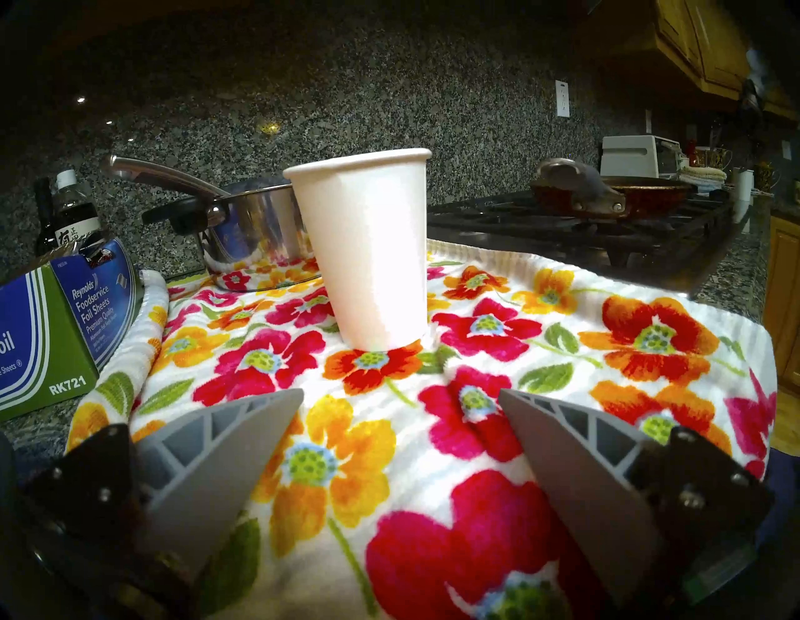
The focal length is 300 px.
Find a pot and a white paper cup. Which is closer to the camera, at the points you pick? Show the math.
Pot: pixel (251, 235), depth ≈ 29.8 cm
White paper cup: pixel (362, 203), depth ≈ 13.9 cm
Depths: 13.9 < 29.8
Answer: white paper cup
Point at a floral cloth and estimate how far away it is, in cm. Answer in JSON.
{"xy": [398, 502], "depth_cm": 9.1}
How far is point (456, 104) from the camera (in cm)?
66.8
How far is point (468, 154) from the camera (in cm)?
72.7
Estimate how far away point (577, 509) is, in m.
0.066
